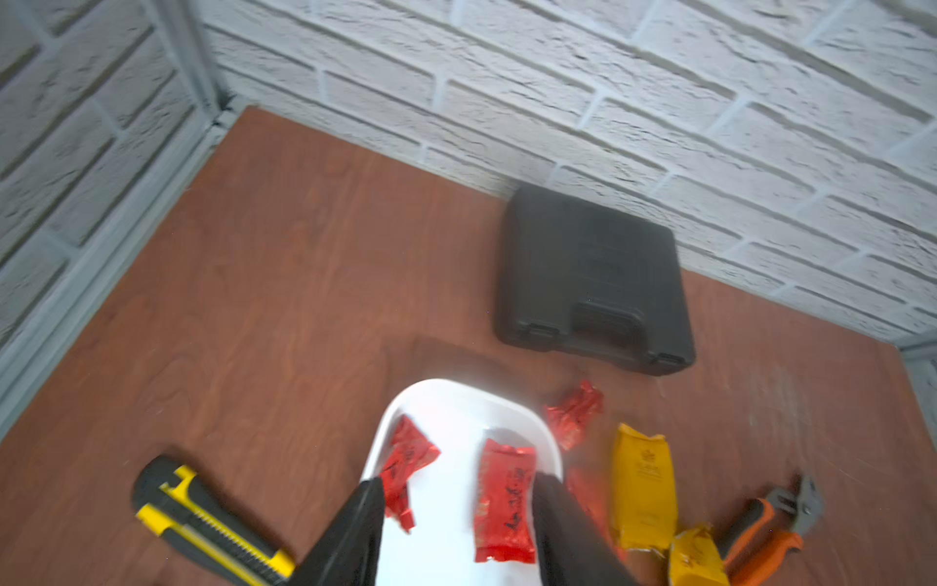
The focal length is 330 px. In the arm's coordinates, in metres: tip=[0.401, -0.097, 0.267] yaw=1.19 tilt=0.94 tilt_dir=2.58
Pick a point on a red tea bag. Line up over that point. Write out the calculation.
Red tea bag: pixel (415, 452)
Where the gripper would land: (401, 472)
Error right in the image ≈ 0.012 m
Error up in the image ≈ 0.014 m
Image right, in the arm's axes = (cos(yaw), sin(yaw)) = (cos(1.19), sin(1.19)) = (0.372, 0.928)
Image up, in the arm's axes = (-sin(yaw), cos(yaw)) = (-0.928, 0.372)
Move = error right × image right + error up × image up = 0.012 × (0.372, 0.928) + 0.014 × (-0.928, 0.372) = (-0.009, 0.016) m
Goal = tip + move = (0.401, -0.097) + (-0.009, 0.016) = (0.392, -0.081) m
Length of the move = √((-0.009)² + 0.016²) = 0.018 m
Lined up already (within 0.02 m)? 0.018 < 0.02, so yes
